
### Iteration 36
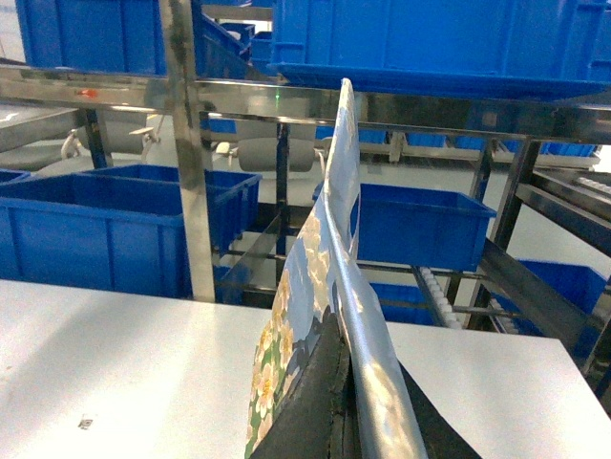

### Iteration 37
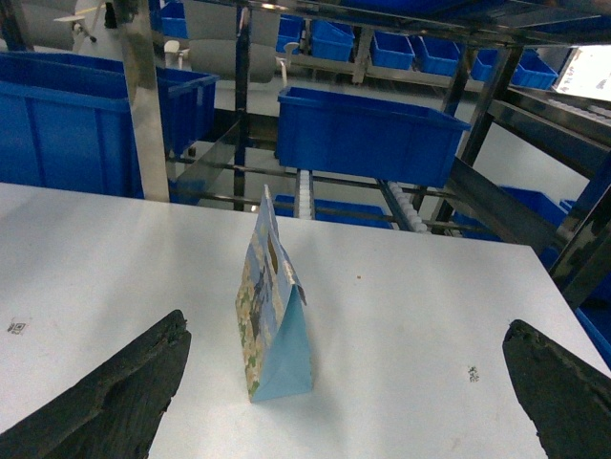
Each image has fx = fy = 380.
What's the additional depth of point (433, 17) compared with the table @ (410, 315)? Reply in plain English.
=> That's about 30.7 cm.
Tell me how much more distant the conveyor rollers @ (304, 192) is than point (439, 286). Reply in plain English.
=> Looks like 33.8 cm.
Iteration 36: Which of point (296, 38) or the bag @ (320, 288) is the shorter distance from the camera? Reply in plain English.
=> The bag @ (320, 288), by the look of it.
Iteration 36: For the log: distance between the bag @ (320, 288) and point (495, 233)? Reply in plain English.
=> Looks like 125.6 cm.
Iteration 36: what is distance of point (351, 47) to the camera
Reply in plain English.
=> 45.6 cm.
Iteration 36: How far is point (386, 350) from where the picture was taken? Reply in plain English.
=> 7.9 cm or so.
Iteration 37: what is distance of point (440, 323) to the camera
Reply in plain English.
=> Close to 44.6 cm.
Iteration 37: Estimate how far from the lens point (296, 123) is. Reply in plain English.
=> It's about 92.5 cm away.
